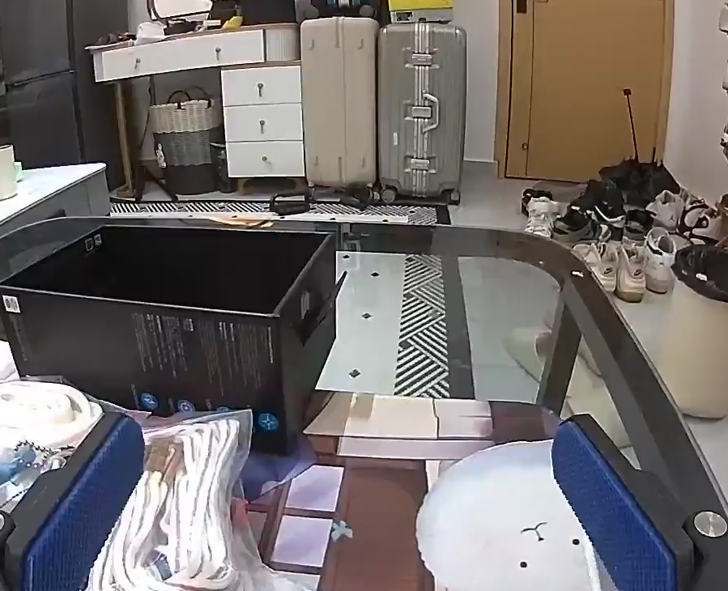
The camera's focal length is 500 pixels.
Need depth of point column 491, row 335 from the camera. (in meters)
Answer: 1.093
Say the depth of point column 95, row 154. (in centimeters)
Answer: 207.0
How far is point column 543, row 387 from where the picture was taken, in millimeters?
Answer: 494
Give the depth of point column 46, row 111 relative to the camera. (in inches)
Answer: 75.1
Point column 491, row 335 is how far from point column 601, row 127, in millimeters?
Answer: 1700
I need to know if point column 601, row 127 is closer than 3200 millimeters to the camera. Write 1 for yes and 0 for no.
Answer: 1
